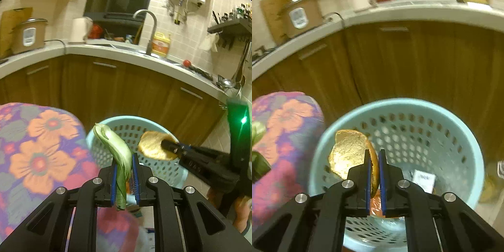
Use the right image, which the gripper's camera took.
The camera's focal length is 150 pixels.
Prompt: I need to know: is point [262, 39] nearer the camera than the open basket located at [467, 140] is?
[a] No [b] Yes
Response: [a]

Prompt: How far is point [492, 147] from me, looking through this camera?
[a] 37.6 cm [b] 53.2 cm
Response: [b]

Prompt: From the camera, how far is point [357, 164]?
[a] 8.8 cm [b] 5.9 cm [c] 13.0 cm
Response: [c]

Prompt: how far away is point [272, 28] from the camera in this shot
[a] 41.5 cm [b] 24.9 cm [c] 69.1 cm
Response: [c]

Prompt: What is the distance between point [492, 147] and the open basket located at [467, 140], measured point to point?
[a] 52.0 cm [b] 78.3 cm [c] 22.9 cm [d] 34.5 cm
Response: [a]

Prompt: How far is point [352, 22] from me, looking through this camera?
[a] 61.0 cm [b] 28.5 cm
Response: [a]

